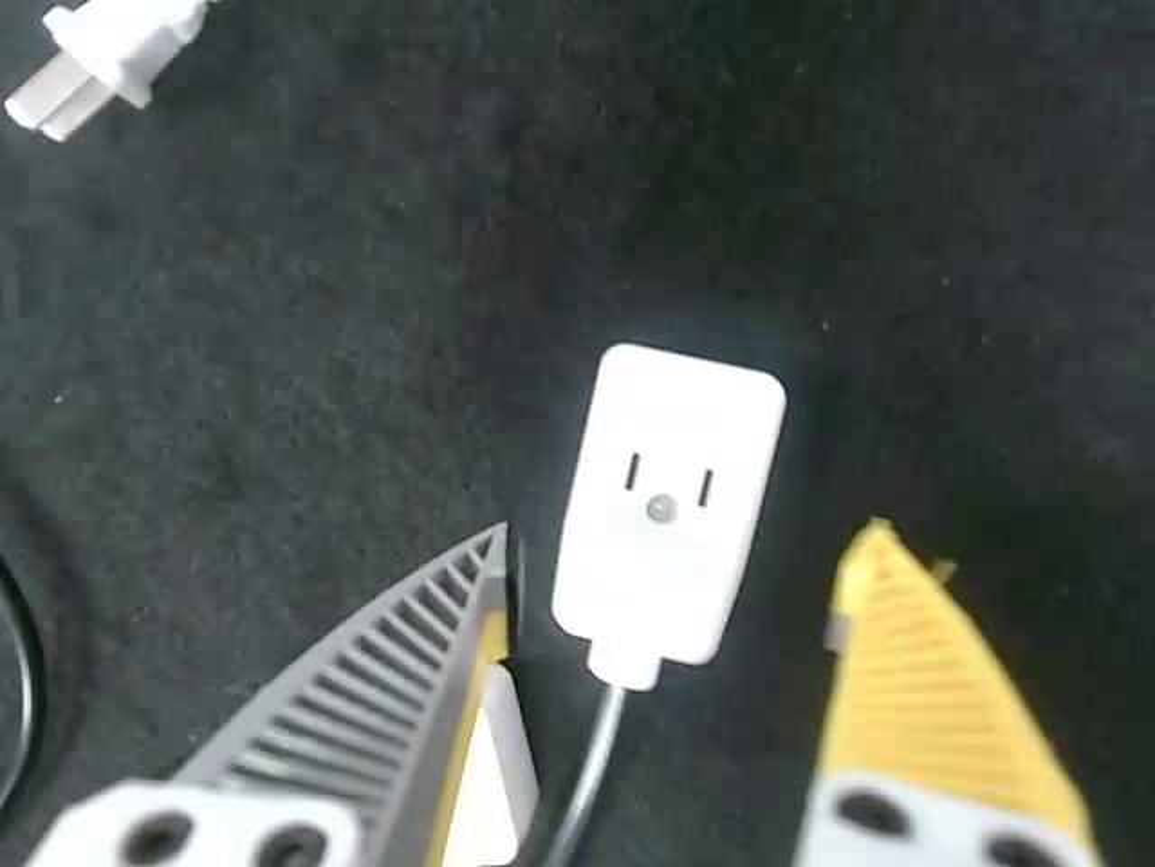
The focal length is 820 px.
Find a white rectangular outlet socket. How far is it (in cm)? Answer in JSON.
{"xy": [679, 443], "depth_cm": 12.9}
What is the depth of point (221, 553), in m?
0.168
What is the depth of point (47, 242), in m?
0.170
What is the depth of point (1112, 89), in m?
0.141
